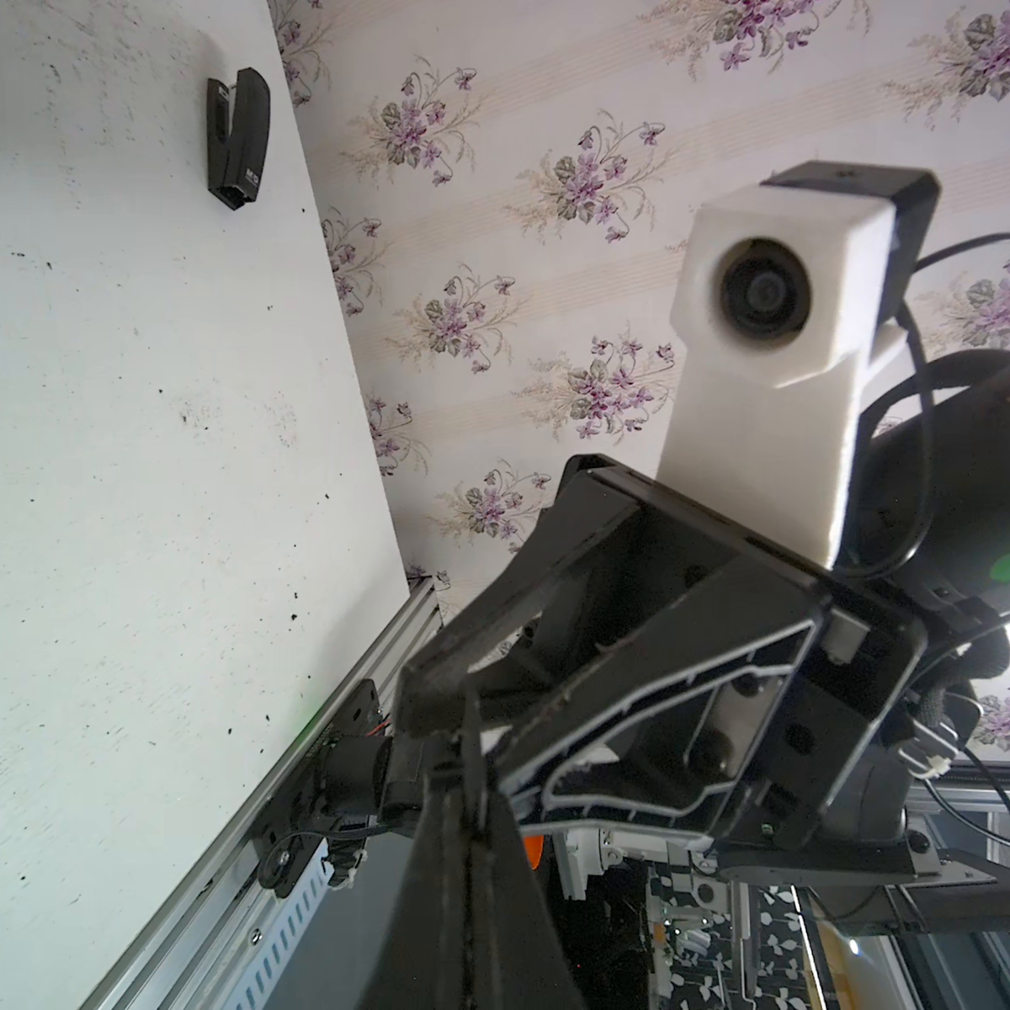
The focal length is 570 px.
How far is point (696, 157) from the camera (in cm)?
60.7
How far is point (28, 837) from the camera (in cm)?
29.7
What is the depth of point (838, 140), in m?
0.570
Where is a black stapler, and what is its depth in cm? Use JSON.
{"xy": [240, 140], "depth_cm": 47.7}
